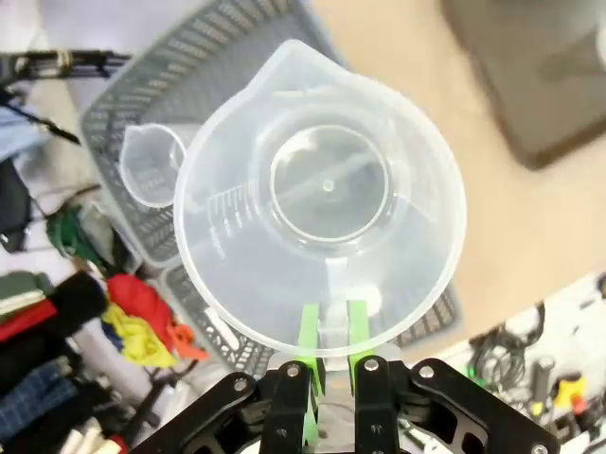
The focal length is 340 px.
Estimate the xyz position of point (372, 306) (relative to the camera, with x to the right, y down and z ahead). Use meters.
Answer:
(0.027, 0.030, 0.136)

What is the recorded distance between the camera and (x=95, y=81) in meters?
1.349

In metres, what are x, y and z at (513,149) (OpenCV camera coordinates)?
(0.283, -0.112, 0.400)

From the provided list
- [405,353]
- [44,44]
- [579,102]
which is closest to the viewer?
[579,102]

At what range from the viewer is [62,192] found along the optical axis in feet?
4.787

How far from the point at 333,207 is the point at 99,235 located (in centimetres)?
159.0

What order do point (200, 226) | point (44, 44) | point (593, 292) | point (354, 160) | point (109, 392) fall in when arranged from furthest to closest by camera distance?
point (109, 392) > point (44, 44) > point (593, 292) > point (354, 160) > point (200, 226)

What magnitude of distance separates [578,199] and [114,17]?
1859 mm

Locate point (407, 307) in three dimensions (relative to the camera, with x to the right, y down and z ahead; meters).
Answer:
(0.037, 0.027, 0.119)

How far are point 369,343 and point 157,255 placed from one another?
1.162 ft

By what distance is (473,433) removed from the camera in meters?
0.075

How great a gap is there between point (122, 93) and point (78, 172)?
1.513 meters

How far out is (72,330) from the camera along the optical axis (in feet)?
3.674

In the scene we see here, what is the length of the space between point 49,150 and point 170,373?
4.707 ft

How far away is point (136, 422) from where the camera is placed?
1363 millimetres

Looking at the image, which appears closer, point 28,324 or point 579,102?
point 579,102

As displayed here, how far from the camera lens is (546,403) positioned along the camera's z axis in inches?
24.58

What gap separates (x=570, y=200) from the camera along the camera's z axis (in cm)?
40.6

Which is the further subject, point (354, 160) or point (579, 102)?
point (579, 102)

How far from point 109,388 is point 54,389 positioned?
133.5cm

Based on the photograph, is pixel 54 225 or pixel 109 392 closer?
pixel 54 225

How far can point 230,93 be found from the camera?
43.2 cm

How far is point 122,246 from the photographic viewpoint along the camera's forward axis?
4.884 ft
